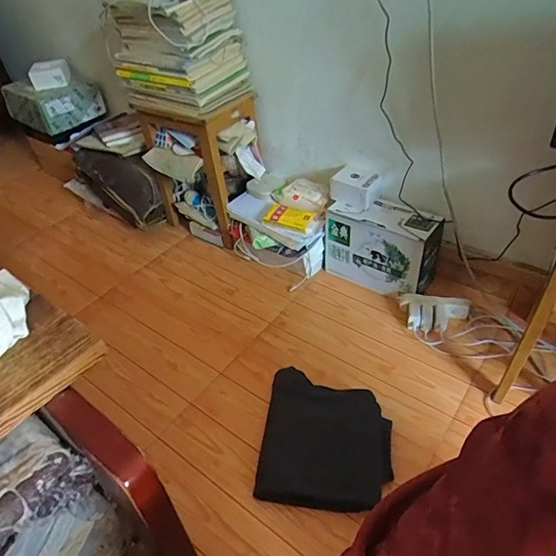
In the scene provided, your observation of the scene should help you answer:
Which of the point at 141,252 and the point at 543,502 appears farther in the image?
the point at 141,252

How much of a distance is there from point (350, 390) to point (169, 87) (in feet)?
2.879

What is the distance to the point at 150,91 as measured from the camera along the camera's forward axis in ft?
3.928

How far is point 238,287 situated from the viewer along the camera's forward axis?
1.271 meters

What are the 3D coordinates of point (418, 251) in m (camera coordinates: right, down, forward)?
(0.339, -0.065, 1.065)

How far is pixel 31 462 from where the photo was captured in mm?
422

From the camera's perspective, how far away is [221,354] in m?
1.104

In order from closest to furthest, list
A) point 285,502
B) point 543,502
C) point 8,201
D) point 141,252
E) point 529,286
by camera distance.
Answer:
point 543,502 → point 285,502 → point 529,286 → point 141,252 → point 8,201

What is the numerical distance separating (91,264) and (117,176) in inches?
11.43

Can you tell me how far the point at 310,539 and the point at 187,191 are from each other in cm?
106.5

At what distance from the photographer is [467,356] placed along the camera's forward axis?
3.434 feet

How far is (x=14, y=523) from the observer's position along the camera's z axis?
0.393m

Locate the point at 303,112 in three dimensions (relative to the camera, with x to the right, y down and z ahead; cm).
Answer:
(6.5, -41.7, 110.9)

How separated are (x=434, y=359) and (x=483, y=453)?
880 mm

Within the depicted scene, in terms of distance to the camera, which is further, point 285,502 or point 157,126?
point 157,126

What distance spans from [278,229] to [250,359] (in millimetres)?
357

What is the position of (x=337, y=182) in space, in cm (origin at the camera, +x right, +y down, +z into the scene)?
(15.9, -25.2, 117.0)

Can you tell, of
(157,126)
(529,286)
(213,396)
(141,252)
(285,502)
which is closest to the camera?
(285,502)

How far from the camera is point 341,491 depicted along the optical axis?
0.820 meters

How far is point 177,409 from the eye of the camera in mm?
993

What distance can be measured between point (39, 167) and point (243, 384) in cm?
147.4

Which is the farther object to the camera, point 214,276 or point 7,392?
point 214,276

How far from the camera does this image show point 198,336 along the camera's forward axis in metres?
1.153
